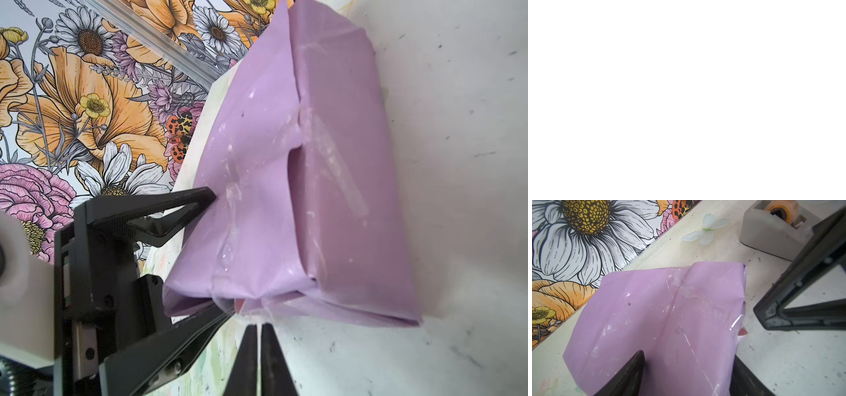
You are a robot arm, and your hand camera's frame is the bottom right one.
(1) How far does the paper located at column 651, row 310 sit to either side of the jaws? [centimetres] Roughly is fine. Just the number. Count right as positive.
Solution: -3
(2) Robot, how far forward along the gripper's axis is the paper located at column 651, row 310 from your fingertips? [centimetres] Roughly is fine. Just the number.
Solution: 4
